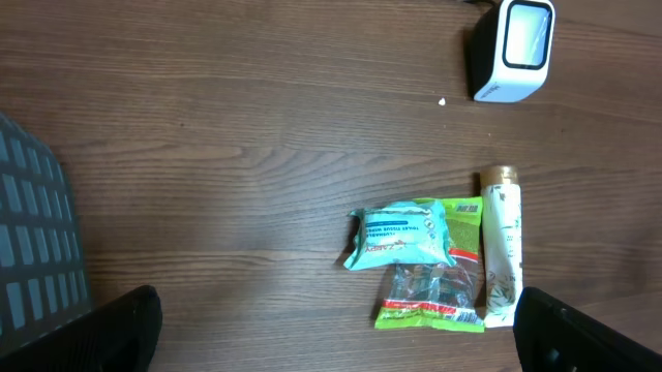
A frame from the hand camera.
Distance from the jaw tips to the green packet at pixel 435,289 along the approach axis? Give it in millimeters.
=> 242 millimeters
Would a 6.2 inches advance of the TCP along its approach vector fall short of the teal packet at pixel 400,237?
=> yep
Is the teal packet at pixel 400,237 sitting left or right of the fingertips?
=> right
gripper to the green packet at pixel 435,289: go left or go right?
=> right
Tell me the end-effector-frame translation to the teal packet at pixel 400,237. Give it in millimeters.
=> 78 millimeters right, then 146 millimeters down, then 246 millimeters forward
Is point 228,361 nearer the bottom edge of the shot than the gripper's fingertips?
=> yep
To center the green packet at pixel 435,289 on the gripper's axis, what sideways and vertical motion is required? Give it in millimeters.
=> 127 millimeters right, then 221 millimeters down
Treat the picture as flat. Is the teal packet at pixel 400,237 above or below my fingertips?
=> above
